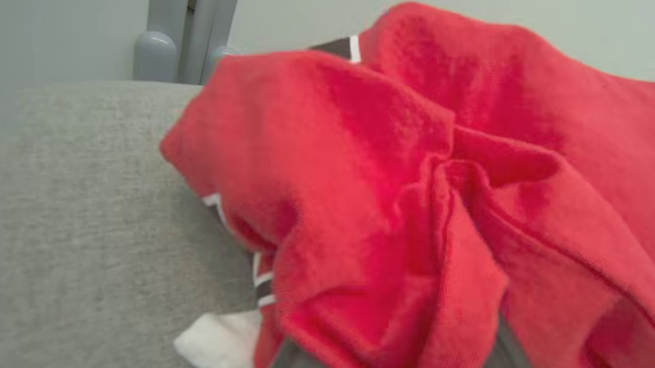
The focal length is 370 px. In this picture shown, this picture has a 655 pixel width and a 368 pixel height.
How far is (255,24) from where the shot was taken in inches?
18.37

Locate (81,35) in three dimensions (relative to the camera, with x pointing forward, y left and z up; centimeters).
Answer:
(43.0, 24.0, 14.4)

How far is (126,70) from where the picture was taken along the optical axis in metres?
0.461

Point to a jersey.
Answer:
(434,167)

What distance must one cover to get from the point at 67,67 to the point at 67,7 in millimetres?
62

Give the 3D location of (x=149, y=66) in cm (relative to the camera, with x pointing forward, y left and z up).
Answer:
(45.0, 18.5, 12.2)

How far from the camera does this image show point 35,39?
16.59 inches

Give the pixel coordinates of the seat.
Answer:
(17, 242)

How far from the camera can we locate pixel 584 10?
0.567 metres

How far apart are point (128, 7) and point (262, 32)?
131 millimetres

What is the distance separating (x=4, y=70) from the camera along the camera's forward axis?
0.431 meters

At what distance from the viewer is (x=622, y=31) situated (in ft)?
2.011

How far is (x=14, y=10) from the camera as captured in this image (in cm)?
40.2

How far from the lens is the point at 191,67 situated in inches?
18.54

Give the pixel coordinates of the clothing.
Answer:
[434,205]
